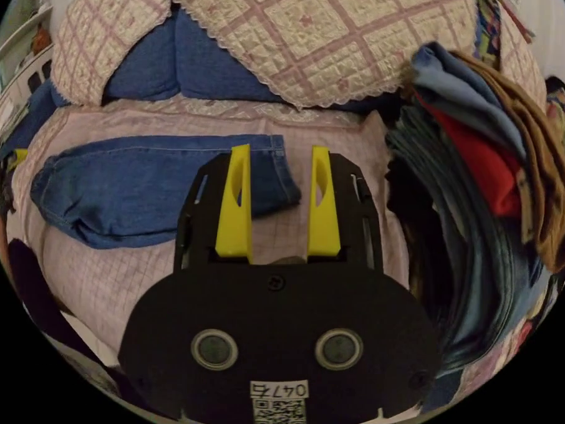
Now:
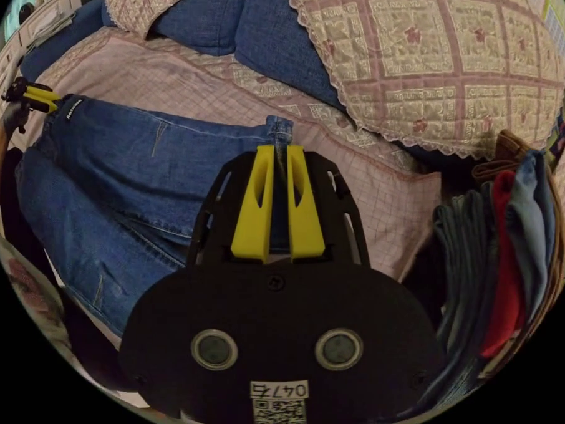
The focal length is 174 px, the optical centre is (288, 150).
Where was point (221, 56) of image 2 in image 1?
[171, 97]
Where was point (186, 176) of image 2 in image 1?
[173, 191]
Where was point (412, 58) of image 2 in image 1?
[312, 37]
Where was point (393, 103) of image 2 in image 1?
[313, 76]
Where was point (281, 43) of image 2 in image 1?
[213, 67]
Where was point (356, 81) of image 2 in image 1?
[278, 72]
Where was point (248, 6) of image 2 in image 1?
[179, 49]
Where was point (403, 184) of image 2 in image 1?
[354, 135]
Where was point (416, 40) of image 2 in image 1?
[309, 23]
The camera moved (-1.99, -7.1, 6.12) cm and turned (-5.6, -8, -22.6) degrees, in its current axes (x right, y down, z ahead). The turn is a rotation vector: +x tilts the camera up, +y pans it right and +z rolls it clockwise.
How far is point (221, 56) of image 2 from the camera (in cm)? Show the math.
In image 1: (171, 97)
Lens distortion: too large to triangulate
Depth by eye ≈ 45.6 cm
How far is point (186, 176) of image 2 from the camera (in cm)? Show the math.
In image 1: (173, 191)
Lens distortion: too large to triangulate
Depth by eye ≈ 24.5 cm
